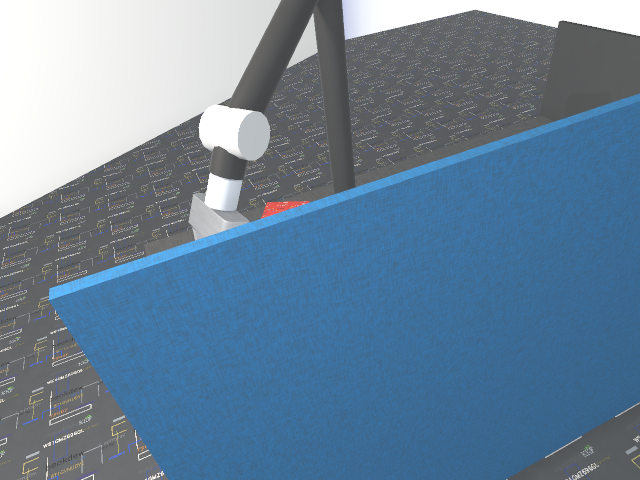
Let me know how far beyond point (618,410) point (356,161) sits along the viewing direction. Give it in m.
1.63
Let me know how far beyond point (220,117) point (416,145) sits along the viewing direction. Give it in m.
2.57
Let me know how far beyond point (619,115) point (277,182) sits along the viewing direction. Give it in m.
2.36
How far is point (619,115) to point (618,410), in m?
1.27
How much distance lies between point (284,42) and point (220,117), point to point, in m?
0.18
Distance of point (284,42) from the lens, in m?
0.74
